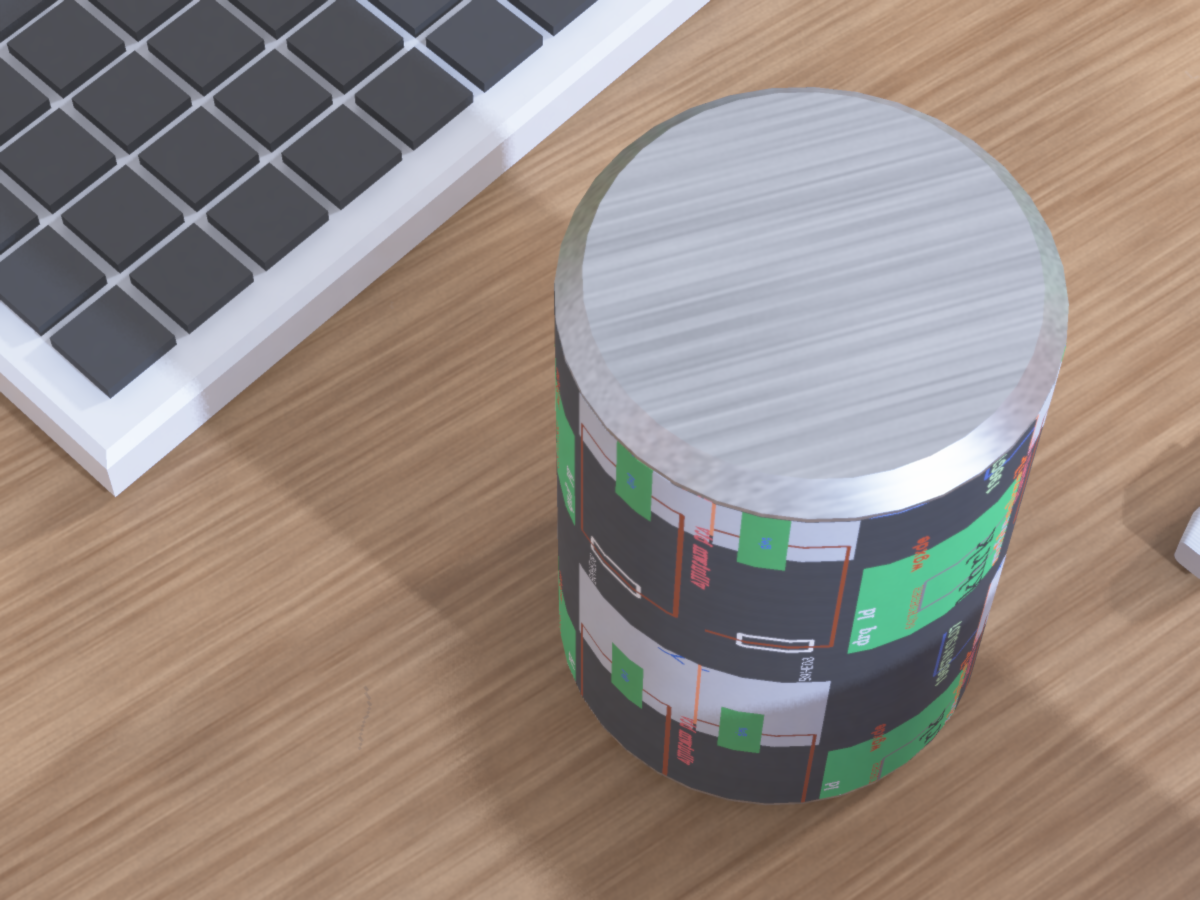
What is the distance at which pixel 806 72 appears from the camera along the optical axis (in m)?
0.548

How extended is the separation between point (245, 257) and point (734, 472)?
0.527 ft

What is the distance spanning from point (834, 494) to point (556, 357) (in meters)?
0.050

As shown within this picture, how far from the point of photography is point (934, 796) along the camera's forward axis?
471mm

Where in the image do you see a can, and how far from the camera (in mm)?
[794, 434], 379 mm

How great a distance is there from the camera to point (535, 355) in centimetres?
51.5

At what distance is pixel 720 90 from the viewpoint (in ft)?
1.790

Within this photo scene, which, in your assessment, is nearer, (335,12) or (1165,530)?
(1165,530)

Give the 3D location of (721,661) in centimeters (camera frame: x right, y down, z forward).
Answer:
(1.9, 3.2, 42.1)

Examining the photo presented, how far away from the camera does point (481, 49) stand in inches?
20.83

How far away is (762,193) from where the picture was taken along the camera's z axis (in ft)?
1.310

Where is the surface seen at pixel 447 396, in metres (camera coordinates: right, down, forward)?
(-0.028, -0.010, 0.510)

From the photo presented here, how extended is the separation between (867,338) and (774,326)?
1.3 centimetres

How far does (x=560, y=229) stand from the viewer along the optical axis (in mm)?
529

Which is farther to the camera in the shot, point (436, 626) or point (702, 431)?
point (436, 626)

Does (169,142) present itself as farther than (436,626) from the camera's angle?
Yes

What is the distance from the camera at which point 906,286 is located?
0.391 meters

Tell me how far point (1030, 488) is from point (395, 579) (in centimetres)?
11.7
